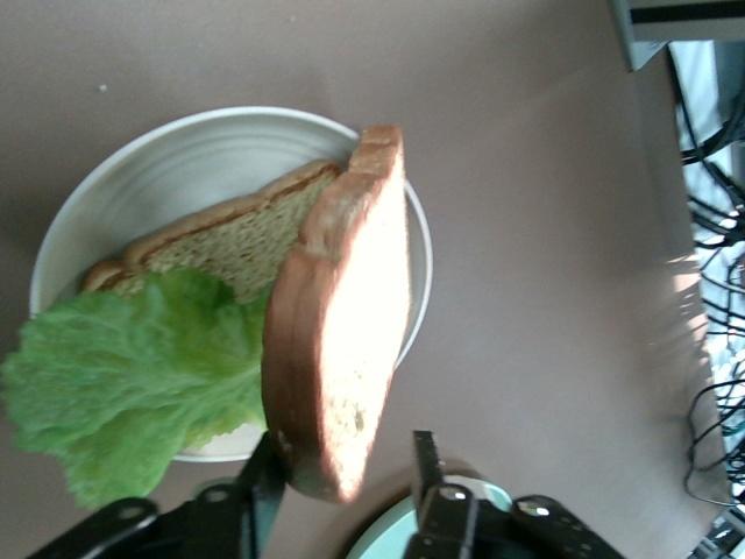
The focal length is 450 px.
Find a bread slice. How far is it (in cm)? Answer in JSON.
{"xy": [338, 315], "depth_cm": 12.1}
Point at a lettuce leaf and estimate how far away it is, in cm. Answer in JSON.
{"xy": [118, 381], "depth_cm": 19.2}
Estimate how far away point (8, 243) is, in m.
0.20
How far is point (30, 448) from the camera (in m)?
0.19
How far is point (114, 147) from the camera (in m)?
0.20
